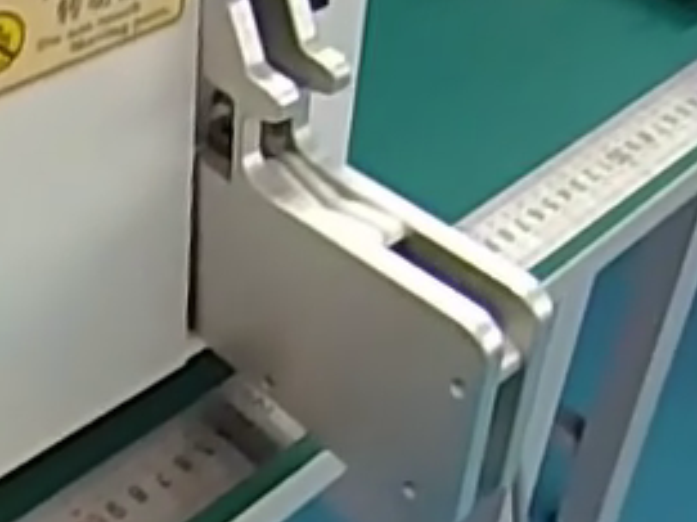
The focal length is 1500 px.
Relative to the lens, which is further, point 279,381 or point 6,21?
point 279,381

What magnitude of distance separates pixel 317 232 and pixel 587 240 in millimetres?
208

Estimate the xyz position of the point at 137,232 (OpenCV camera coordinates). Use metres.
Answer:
(-0.066, -0.009, 0.468)

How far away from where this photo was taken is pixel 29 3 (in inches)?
15.02

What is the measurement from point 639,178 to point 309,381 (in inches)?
9.09

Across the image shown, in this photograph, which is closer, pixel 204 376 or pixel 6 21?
pixel 6 21

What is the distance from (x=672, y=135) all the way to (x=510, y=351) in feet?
0.943

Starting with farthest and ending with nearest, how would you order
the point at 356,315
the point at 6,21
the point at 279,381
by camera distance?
the point at 279,381 > the point at 356,315 > the point at 6,21

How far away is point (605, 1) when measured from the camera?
79.2cm

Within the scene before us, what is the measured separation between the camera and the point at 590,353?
1.363 meters

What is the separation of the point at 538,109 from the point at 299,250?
37.8 centimetres

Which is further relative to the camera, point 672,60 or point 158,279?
point 672,60

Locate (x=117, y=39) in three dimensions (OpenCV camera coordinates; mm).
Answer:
(-65, -62, 413)

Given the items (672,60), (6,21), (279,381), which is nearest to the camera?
(6,21)

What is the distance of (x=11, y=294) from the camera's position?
0.441 meters

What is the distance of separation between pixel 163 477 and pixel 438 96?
38.5 centimetres

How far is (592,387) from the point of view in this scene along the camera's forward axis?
140.5 cm

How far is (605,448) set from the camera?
1.411 metres

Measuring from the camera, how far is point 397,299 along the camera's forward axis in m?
0.435

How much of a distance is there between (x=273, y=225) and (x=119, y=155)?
2.18 inches

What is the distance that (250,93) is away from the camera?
0.440 meters

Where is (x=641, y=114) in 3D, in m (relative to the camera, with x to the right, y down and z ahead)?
(0.137, -0.069, 0.708)

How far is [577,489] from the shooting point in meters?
1.455
